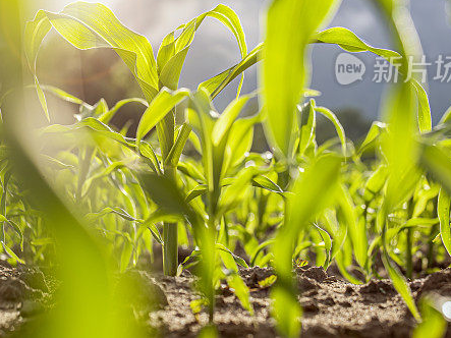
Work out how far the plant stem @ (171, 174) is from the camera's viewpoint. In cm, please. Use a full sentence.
Measured from the camera, the plant stem @ (171, 174) is 85.2cm away.
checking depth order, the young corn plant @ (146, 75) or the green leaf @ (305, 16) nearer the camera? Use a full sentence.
Between the young corn plant @ (146, 75) and the green leaf @ (305, 16), the one that comes first in depth is the green leaf.
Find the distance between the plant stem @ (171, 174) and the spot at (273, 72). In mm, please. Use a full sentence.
The Euclidean distance from the plant stem @ (171, 174) to the spot at (273, 72) measures 375mm.
